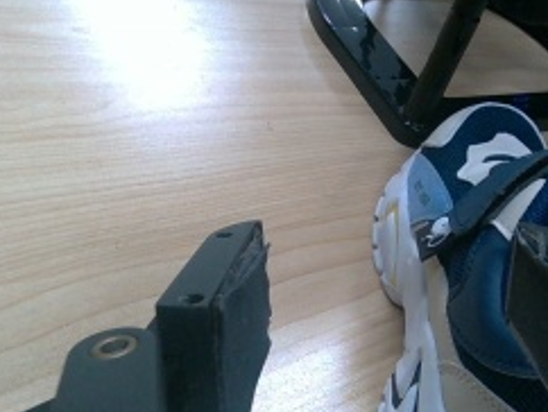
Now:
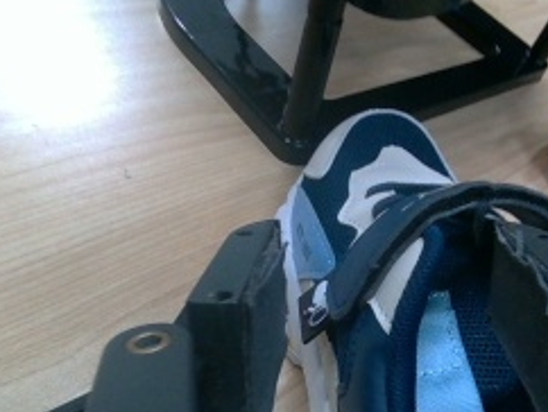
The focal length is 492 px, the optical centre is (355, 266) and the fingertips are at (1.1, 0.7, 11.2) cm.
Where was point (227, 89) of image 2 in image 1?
[359, 75]
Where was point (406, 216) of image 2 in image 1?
[529, 161]
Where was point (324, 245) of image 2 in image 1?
[443, 193]
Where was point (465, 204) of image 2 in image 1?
out of view
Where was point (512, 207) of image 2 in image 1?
out of view
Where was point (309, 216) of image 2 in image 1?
[429, 173]
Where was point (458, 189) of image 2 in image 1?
out of view
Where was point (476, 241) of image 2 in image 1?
out of view
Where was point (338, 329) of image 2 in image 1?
[456, 247]
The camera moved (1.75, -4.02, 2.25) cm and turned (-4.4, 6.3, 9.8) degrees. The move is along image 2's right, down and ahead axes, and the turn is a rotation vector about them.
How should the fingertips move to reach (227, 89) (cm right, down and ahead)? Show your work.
In image 1: (359, 75)
Lens distortion: small
Corrected for the turn = (359, 75) rotated by (4.4, -6.3, -9.8) degrees = (267, 35)
Parallax in y = 35 - 89 = -54 px
Pixels from centre = 35 - 266 = -231 px
Depth = (focal length * move down - pixels from centre * move ahead) / parallax = (492 * (-4.02) - (-231) * 2.25) / (-54) = (-1977.84 - (-519.75)) / (-54) = -1458.09 / (-54) = 27.0 cm
Right of the camera = (x - centre x) * depth / focal length = (227 - 355) * 27.0 / 492 = -7.0 cm
Down from the camera = (y - centre y) * depth / focal length = (89 - 266) * 27.0 / 492 = -9.7 cm
From the fingertips = (right, down, depth) - fingertips = (-7.0, -9.7, 27.0) - (1.1, 0.7, 11.2) = (-8.1, -10.4, 15.8) cm
Is that point where the fingertips would close? no
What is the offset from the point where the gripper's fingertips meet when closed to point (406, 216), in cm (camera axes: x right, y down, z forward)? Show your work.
In image 1: (529, 161)
Lens distortion: small
Corrected for the turn = (529, 161) rotated by (4.4, -6.3, -9.8) degrees = (450, 101)
Parallax in y = 101 - 216 = -115 px
Pixels from centre = 101 - 266 = -165 px
Depth = (focal length * move down - pixels from centre * move ahead) / parallax = (492 * (-4.02) - (-165) * 2.25) / (-115) = (-1977.84 - (-371.25)) / (-115) = -1606.59 / (-115) = 14.0 cm
Right of the camera = (x - centre x) * depth / focal length = (406 - 355) * 14.0 / 492 = 1.5 cm
Down from the camera = (y - centre y) * depth / focal length = (216 - 266) * 14.0 / 492 = -1.4 cm
From the fingertips = (right, down, depth) - fingertips = (1.5, -1.4, 14.0) - (1.1, 0.7, 11.2) = (0.4, -2.1, 2.8) cm
Is that point where the fingertips would close? no
